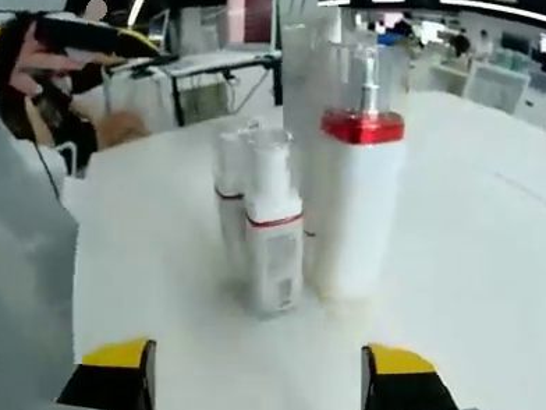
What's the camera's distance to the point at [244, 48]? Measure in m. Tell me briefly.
Estimated at 0.734 meters.
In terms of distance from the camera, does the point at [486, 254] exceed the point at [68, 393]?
yep
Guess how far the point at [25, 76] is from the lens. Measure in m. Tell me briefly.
Maybe 0.194 meters.
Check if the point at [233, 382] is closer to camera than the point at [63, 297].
yep
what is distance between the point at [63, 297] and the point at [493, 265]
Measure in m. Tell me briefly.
Looks like 0.395 meters.
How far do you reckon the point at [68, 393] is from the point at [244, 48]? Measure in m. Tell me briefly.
Straight line: 0.838 meters.
